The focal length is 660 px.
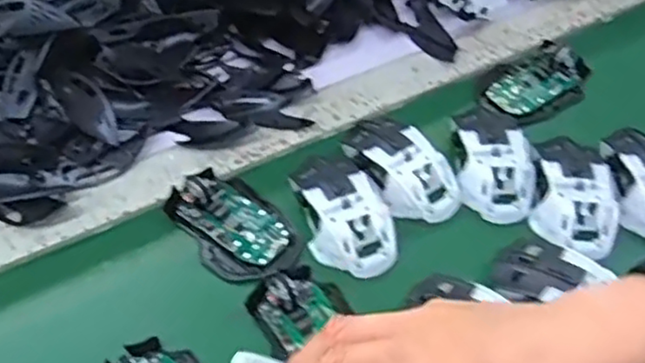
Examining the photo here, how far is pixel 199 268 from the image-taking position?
1.696ft

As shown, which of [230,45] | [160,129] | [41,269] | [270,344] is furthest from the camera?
[230,45]

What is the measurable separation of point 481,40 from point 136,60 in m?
0.340

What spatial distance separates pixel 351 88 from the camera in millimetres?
641

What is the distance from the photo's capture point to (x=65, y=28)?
23.97 inches

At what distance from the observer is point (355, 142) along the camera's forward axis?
0.576m

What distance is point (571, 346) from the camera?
280mm

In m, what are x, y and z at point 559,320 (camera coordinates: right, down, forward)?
(0.104, 0.061, 0.291)

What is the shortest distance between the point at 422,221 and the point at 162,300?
0.700 ft

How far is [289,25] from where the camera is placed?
666mm

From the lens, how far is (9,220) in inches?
21.37

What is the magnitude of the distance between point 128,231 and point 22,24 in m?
0.225

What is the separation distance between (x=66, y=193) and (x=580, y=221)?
1.378ft

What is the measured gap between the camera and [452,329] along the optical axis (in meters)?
0.280

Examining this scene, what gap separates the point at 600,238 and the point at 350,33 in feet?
1.036

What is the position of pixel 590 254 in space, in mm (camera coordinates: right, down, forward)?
(209, 57, 517)

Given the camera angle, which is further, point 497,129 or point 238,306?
point 497,129

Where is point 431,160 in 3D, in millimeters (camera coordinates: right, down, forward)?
(90, -18, 548)

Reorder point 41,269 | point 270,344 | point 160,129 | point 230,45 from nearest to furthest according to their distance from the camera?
point 270,344 → point 41,269 → point 160,129 → point 230,45

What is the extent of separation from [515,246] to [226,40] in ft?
1.134

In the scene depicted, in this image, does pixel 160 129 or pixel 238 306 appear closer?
pixel 238 306

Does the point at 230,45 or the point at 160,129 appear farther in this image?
the point at 230,45

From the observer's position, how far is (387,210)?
1.723 ft
